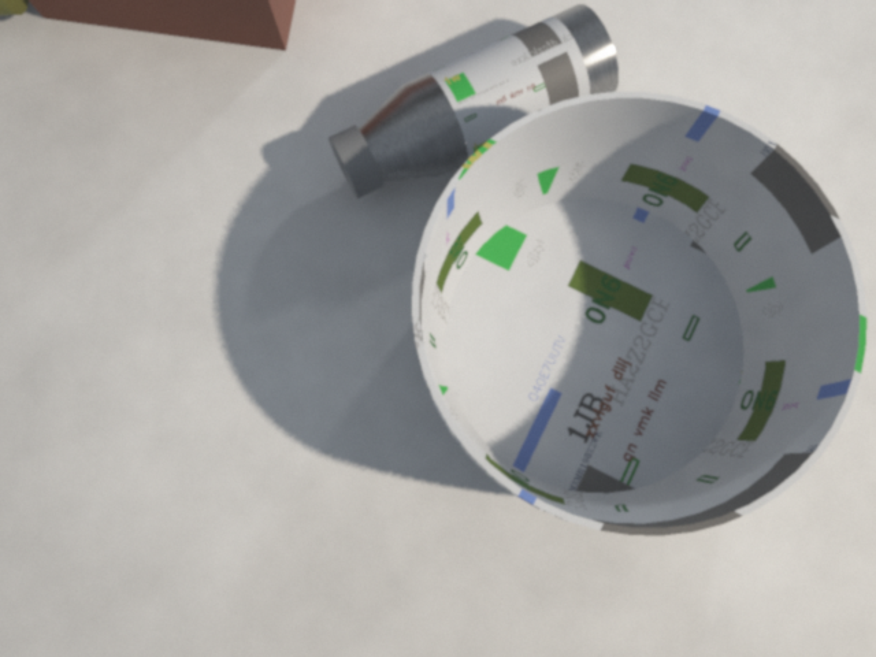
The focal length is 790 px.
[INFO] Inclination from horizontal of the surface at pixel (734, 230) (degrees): 79°
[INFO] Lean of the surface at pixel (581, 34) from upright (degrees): 90°
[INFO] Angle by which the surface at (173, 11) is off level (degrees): 90°
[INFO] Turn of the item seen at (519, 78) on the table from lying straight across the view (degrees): 27°
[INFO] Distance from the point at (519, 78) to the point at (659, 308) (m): 0.121 m
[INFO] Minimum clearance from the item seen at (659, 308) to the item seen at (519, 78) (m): 0.020 m
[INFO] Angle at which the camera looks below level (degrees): 79°
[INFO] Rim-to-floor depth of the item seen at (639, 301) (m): 0.081 m
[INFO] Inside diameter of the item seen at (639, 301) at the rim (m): 0.157 m
